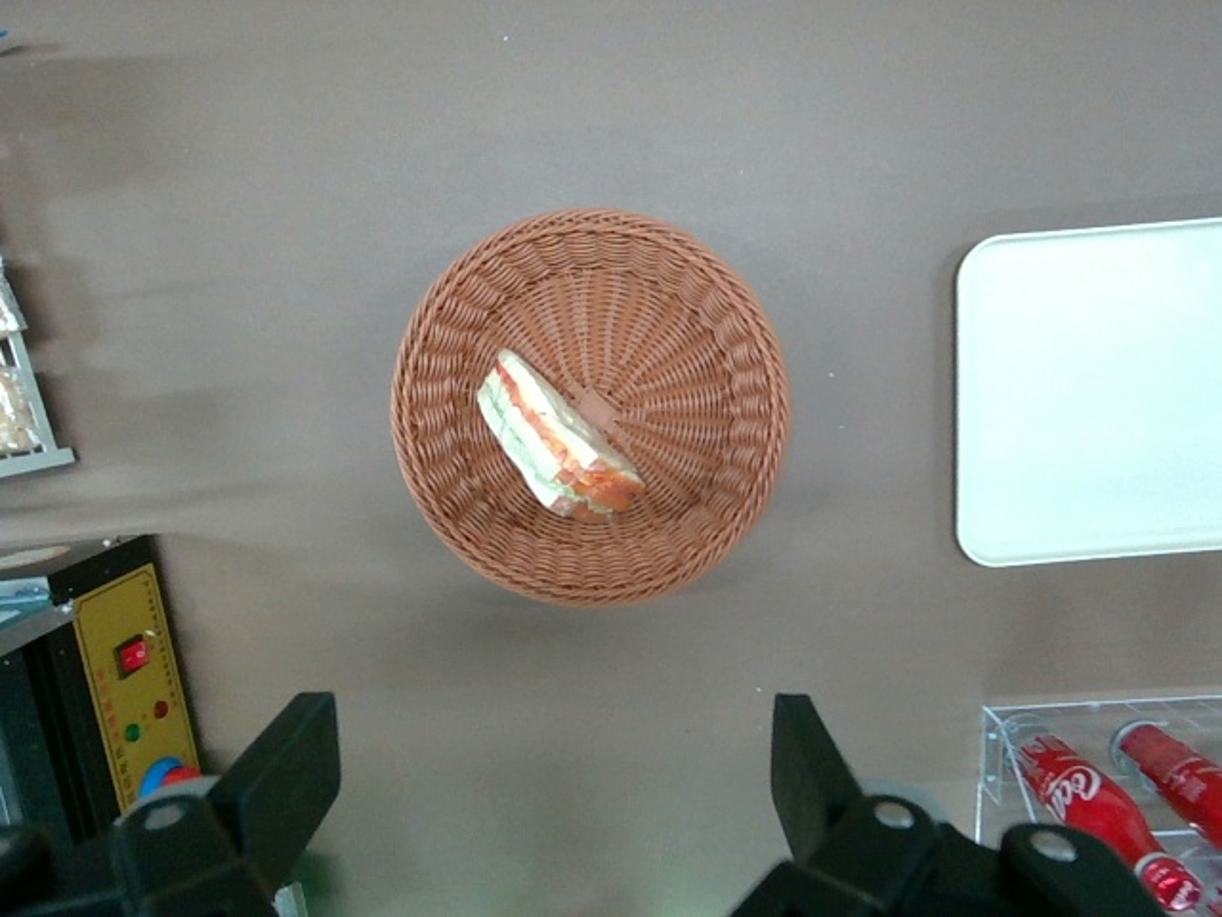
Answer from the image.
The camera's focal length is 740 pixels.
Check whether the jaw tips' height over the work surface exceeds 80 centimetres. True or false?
false

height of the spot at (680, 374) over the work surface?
1.6 centimetres

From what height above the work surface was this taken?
60.0 centimetres

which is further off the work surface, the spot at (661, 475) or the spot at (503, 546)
the spot at (503, 546)

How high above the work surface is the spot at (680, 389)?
1.6 centimetres

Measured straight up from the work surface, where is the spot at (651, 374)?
1.5 centimetres

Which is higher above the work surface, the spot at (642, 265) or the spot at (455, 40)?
the spot at (642, 265)

